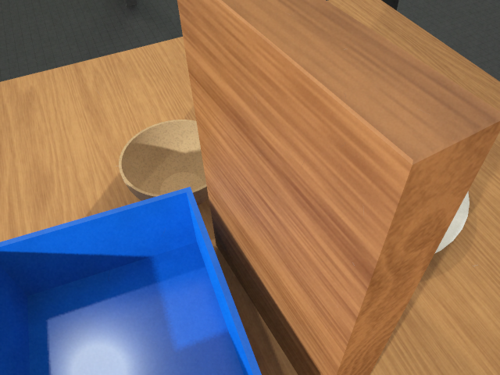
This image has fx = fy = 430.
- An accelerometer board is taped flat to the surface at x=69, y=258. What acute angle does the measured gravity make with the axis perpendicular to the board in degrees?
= 90
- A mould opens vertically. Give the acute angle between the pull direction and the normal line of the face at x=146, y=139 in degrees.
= 81
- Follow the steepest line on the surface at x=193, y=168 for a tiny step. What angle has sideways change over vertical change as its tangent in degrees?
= 53
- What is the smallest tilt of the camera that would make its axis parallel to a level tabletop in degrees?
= 49
